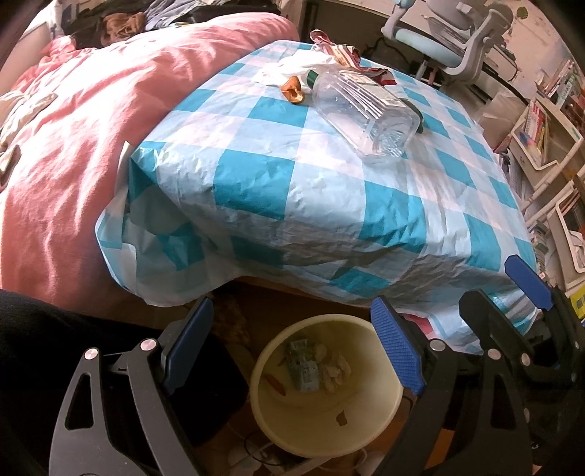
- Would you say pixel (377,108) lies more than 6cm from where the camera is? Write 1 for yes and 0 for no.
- 1
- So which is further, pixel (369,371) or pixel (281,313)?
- pixel (281,313)
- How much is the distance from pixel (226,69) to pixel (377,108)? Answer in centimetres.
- 24.5cm
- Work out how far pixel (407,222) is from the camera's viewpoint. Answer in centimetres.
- 15.5cm
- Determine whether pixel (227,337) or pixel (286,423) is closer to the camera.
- pixel (286,423)
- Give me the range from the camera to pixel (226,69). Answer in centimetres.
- 25.2cm
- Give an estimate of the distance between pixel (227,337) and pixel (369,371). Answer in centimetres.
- 28.5cm
